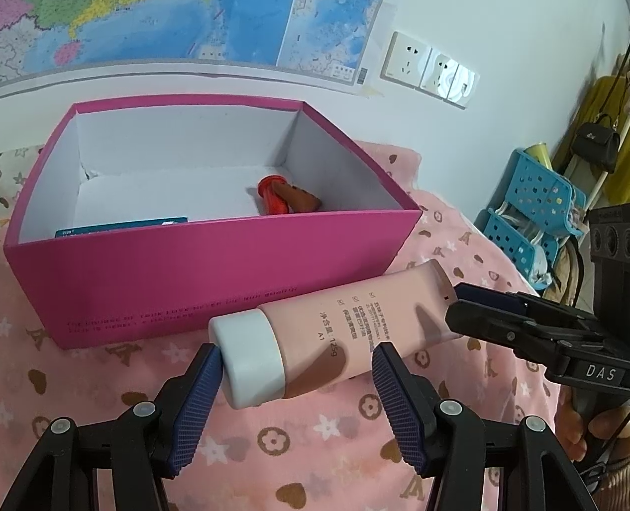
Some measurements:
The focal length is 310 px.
[request] How far apart, point to point, are point (84, 403) and point (189, 31)?
(A) 38.2 cm
(B) 25.5 cm
[reply] A
[request] What's the depth to point (476, 427)?
(A) 1.6 cm
(B) 12.6 cm
(C) 6.3 cm
(D) 3.2 cm
[reply] C
[request] How far is point (189, 31) from me, looking through this camera?
(A) 105.7 cm
(B) 42.1 cm
(C) 66.7 cm
(D) 26.5 cm
[reply] D
[request] Can you tell how far point (413, 292) is from the camera?
(A) 17.7 cm
(B) 33.7 cm
[reply] A
[request] how far is it point (410, 110) to point (265, 103)
(A) 28.3 cm
(B) 13.3 cm
(C) 60.3 cm
(D) 128.4 cm
[reply] A
[request] Tell me by how much point (410, 110) is farther from the camera than point (415, 364).
(A) 42.2 cm
(B) 24.9 cm
[reply] B
